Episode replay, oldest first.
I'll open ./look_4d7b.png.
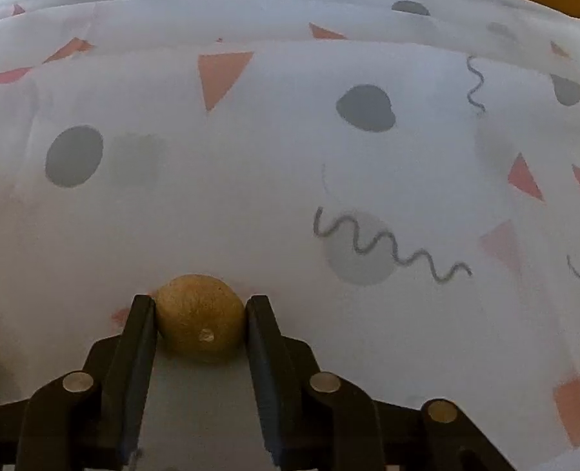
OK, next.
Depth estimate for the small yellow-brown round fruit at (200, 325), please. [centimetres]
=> approximately 11 cm
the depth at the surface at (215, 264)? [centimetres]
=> approximately 14 cm
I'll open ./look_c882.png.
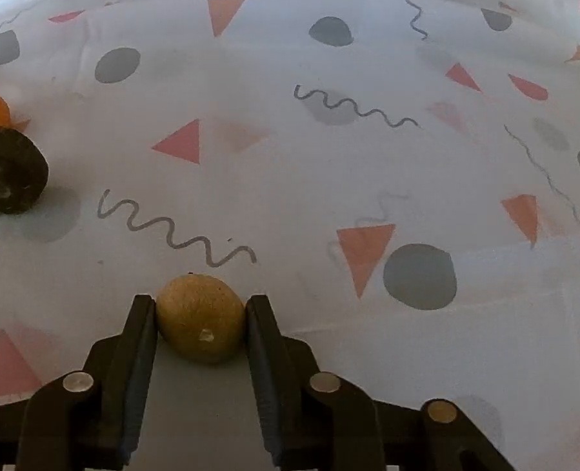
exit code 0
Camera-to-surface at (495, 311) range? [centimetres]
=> approximately 14 cm
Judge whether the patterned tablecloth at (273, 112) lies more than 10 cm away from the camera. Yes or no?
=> yes
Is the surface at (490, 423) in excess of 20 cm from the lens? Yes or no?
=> no
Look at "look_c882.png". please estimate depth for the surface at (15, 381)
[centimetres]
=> approximately 10 cm
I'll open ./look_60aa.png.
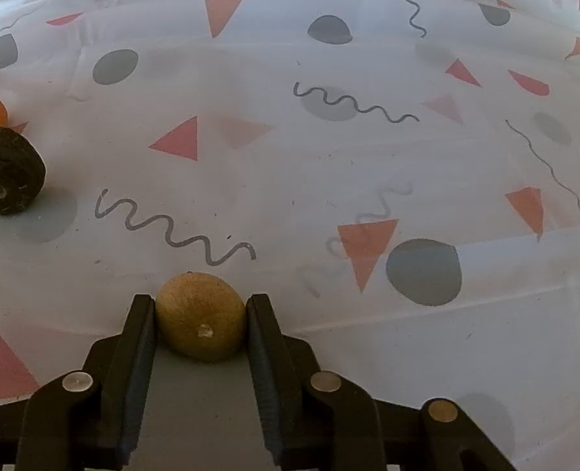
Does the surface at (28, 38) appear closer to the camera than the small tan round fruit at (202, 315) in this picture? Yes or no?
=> no
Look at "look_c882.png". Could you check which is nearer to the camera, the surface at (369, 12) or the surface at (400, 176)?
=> the surface at (400, 176)
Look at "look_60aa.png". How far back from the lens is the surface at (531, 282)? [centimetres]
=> approximately 14 cm
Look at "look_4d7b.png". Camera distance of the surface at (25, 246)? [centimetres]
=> approximately 13 cm
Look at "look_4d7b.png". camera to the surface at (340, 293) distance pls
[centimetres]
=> approximately 14 cm
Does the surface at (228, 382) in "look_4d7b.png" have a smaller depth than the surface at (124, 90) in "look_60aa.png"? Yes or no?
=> yes
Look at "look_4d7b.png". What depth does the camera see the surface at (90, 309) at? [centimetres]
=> approximately 12 cm
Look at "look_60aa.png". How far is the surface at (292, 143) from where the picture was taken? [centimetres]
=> approximately 18 cm
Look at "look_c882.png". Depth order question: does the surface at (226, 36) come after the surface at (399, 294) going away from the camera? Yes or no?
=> yes
